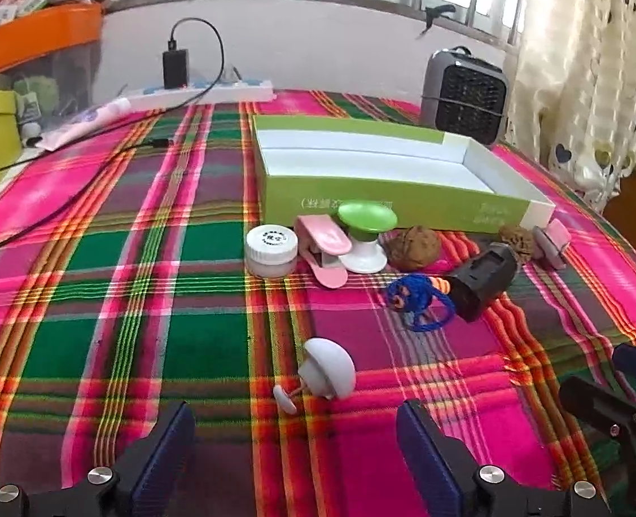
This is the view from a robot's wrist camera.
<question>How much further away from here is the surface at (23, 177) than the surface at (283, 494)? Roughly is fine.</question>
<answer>About 7 inches</answer>
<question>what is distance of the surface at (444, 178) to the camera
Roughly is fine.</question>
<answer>About 13 inches</answer>
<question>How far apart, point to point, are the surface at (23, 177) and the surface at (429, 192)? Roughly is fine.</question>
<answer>About 16 inches</answer>
